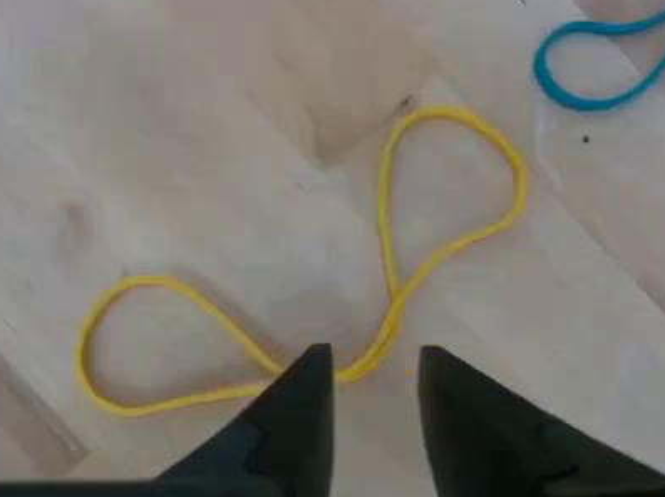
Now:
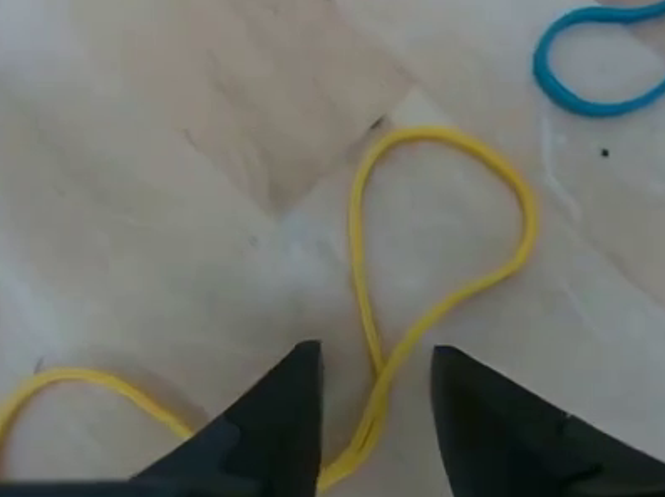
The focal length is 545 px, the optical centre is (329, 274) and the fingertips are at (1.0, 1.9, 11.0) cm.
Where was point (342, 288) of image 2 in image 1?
[370, 229]
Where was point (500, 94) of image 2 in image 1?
[505, 85]
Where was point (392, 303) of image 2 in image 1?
[409, 243]
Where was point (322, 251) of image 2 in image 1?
[355, 200]
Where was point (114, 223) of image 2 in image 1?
[191, 165]
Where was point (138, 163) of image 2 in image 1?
[212, 119]
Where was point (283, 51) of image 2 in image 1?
[334, 37]
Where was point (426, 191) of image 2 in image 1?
[441, 158]
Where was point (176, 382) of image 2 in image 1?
[236, 292]
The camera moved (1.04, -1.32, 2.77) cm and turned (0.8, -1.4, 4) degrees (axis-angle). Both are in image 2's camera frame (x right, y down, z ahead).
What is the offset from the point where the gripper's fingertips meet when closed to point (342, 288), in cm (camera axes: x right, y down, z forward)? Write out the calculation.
Same point in image 1: (370, 229)
Lens distortion: small
Corrected for the turn = (370, 229) rotated by (-0.8, 1.4, -4) degrees = (380, 233)
Disparity in y = 233 - 288 = -55 px
Pixels from centre = 233 - 274 = -41 px
Depth = (focal length × move down - pixels from centre × move ahead) / disparity = (545 × (-1.32) - (-41) × 2.77) / (-55) = (-719.4 - (-113.57)) / (-55) = -605.83 / (-55) = 11.0 cm
Right of the camera = (x - centre x) × depth / focal length = (342 - 329) × 11.0 / 545 = 0.3 cm
Down from the camera = (y - centre y) × depth / focal length = (288 - 274) × 11.0 / 545 = 0.3 cm
From the fingertips = (right, down, depth) - fingertips = (0.3, 0.3, 11.0) - (1.0, 1.9, 11.0) = (-0.7, -1.6, 0.0) cm
If I closed now, would that point be between the fingertips? maybe
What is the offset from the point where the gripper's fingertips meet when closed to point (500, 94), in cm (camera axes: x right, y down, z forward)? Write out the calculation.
Same point in image 1: (505, 85)
Lens distortion: small, but the shift is too small to rely on once the turn is undone
Depth ≈ 11.9 cm
Right of the camera = (x - centre x) × depth / focal length = (500 - 329) × 11.9 / 545 = 3.7 cm
Down from the camera = (y - centre y) × depth / focal length = (94 - 274) × 11.9 / 545 = -3.9 cm
From the fingertips = (right, down, depth) - fingertips = (3.7, -3.9, 11.9) - (1.0, 1.9, 11.0) = (2.7, -5.8, 0.9) cm
If I closed now, would that point be between the fingertips? no
